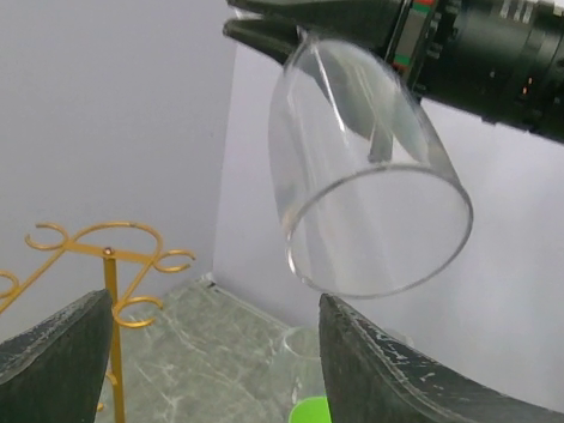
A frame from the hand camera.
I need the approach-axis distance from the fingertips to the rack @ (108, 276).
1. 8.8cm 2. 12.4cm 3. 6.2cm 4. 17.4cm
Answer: 4. 17.4cm
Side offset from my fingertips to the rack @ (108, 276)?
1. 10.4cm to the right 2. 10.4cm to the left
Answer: 2. 10.4cm to the left
